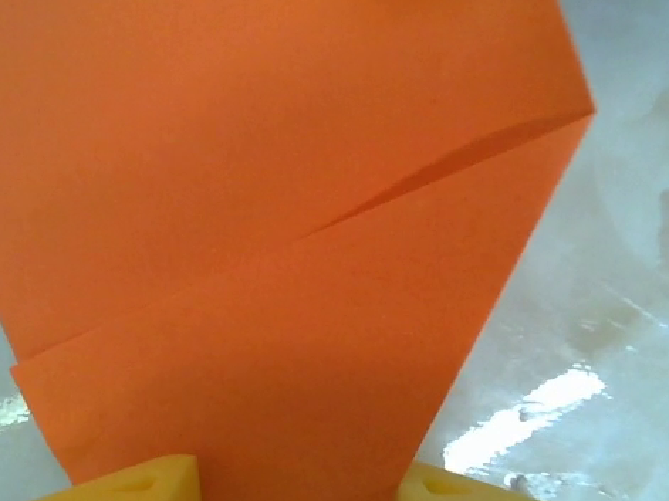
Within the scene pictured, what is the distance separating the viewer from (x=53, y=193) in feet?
0.30

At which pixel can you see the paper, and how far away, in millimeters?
(267, 219), 93 millimeters

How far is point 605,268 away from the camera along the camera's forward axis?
0.359 feet

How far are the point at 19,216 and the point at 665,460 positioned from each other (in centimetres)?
12.8

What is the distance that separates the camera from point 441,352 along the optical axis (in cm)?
8.4

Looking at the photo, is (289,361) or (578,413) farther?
(578,413)

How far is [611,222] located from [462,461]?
53 mm

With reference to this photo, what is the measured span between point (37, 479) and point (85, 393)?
0.86 inches

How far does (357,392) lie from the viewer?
0.281 feet

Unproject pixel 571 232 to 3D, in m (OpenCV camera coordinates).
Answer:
(0.044, -0.003, 0.109)

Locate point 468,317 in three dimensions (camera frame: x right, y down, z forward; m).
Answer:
(0.019, 0.010, 0.084)

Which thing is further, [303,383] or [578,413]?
[578,413]

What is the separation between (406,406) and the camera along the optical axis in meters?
0.09

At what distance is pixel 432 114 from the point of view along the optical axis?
9.1 centimetres

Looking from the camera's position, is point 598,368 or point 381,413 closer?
point 381,413

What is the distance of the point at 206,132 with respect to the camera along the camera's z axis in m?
0.09

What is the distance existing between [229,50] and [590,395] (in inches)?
3.59

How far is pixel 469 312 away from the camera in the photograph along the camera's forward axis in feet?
0.28
